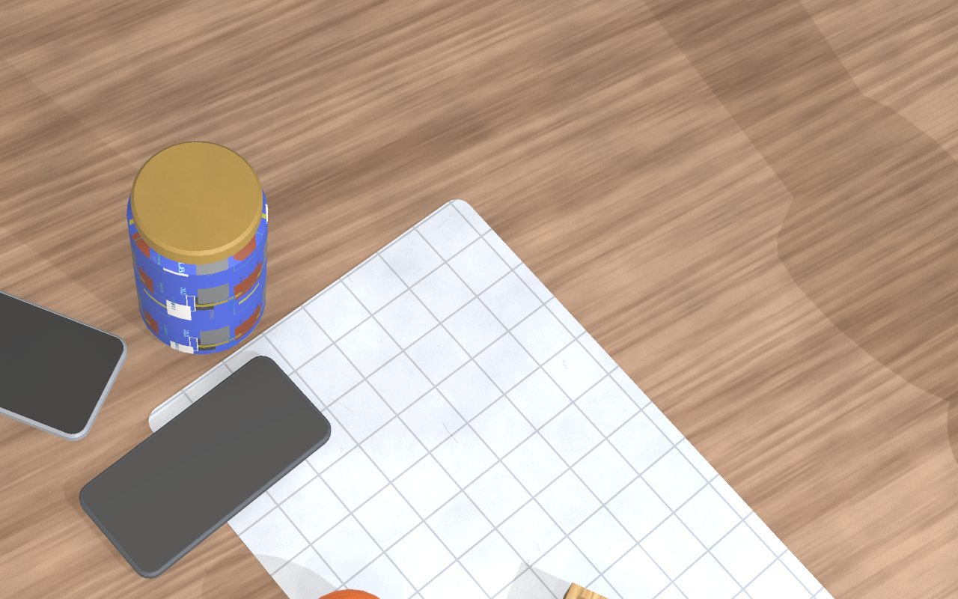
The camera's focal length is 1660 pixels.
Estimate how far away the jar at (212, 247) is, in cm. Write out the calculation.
True size ~ 7.7 cm
Edge pixels: (131, 247), (266, 247)
Size in the image = 266 - 131 = 135 px
Distance from the camera = focal length * true size / size in the image = 1660 * 7.7 / 135 = 94.7 cm
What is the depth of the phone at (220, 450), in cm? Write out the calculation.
True size ~ 14.7 cm
Edge pixels: (109, 540), (298, 389)
Size in the image = sqrt((298 - 109)**2 + (540 - 389)**2) = 242 px
Distance from the camera = focal length * true size / size in the image = 1660 * 14.7 / 242 = 100.8 cm
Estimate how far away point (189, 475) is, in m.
1.008
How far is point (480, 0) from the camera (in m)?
1.196
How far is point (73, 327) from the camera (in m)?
1.040
